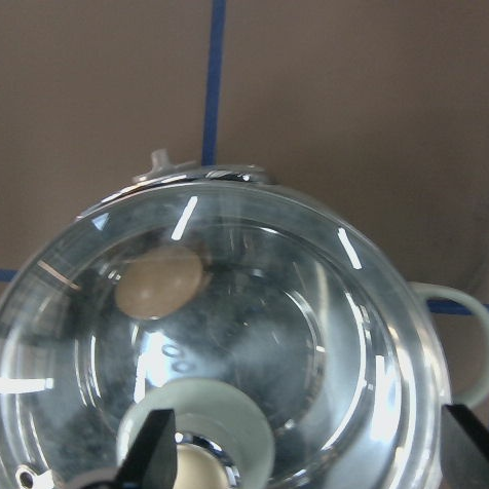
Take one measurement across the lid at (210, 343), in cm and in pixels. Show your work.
Real size: about 12.4 cm
Edges: (210, 456), (211, 180)
Size in pixels = sqrt((211 - 210)^2 + (456 - 180)^2) = 276 px
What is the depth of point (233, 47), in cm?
34.3
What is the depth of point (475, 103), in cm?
34.1
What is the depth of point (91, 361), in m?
0.28
